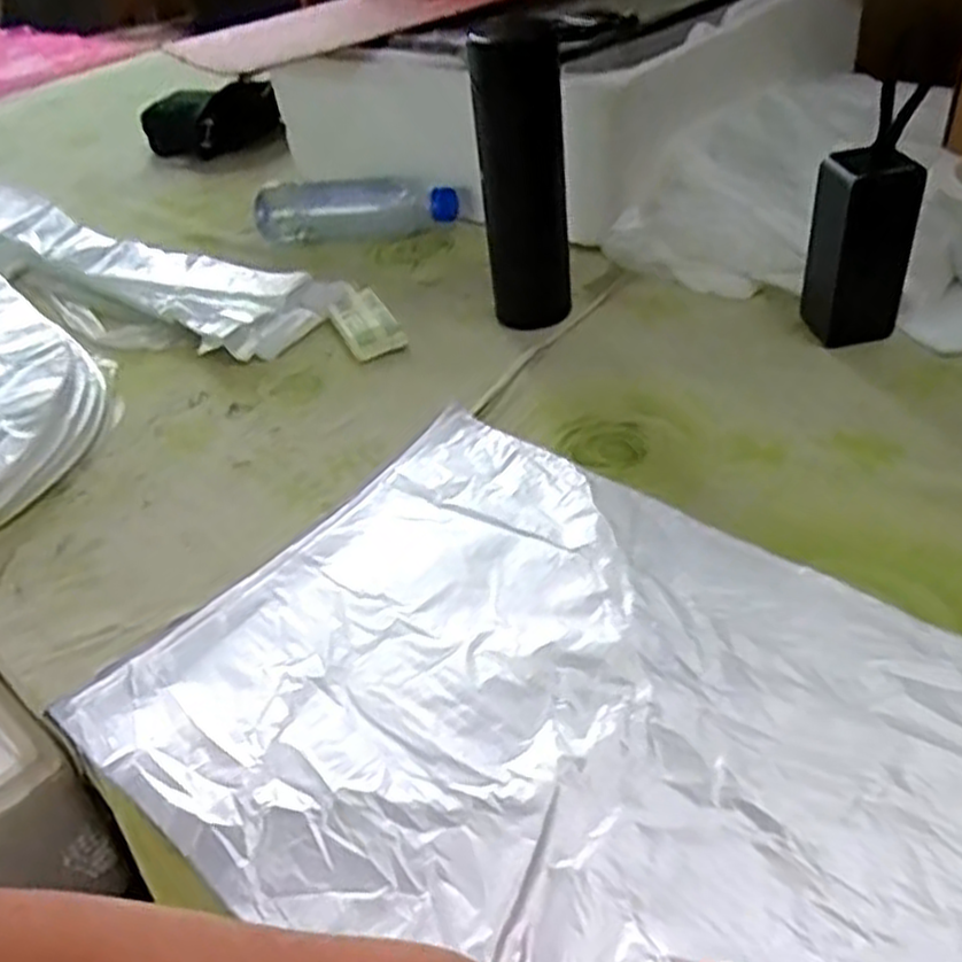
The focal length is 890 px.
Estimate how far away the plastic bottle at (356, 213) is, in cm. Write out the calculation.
Edges: (254, 214), (459, 205)
Physical size ≈ 21.4 cm
Apparent size = √((459 − 254)² + (214 − 205)²) = 205 px
Distance from the camera = focal length × physical size / apparent size = 890 × 21.4 / 205 = 92.9 cm
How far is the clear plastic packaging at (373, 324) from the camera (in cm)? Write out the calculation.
Edges: (351, 286), (394, 352)
Physical size ≈ 6.7 cm
Apparent size = √((394 − 351)² + (352 − 286)²) = 79 px
Distance from the camera = focal length × physical size / apparent size = 890 × 6.7 / 79 = 75.5 cm
